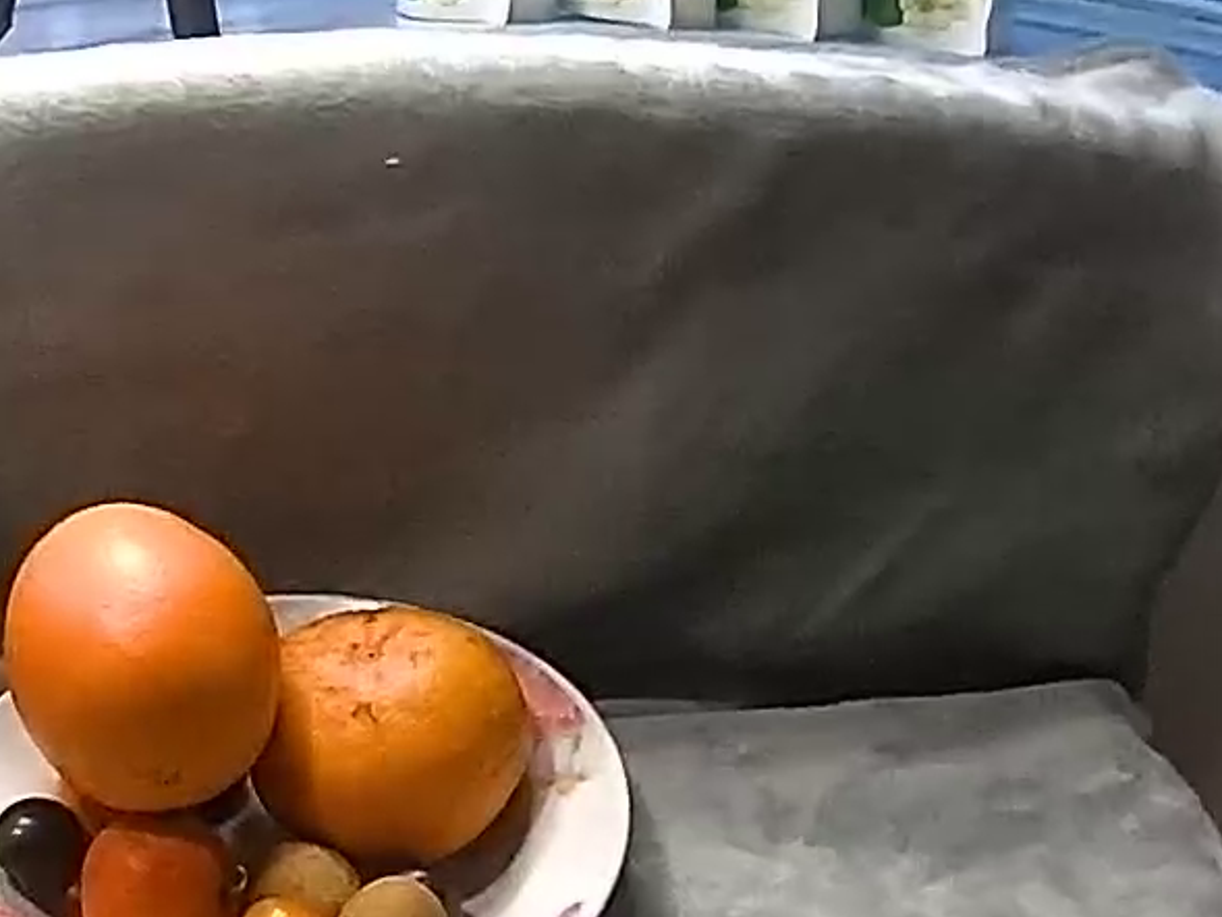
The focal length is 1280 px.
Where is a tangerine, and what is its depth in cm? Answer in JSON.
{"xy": [133, 629], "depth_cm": 26.8}
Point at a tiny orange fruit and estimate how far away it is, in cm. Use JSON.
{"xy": [156, 882], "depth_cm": 27.5}
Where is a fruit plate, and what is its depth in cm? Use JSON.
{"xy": [548, 891], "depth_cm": 29.8}
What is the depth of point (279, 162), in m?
0.31
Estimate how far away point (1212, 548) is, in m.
0.40
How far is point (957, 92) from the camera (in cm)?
31.8
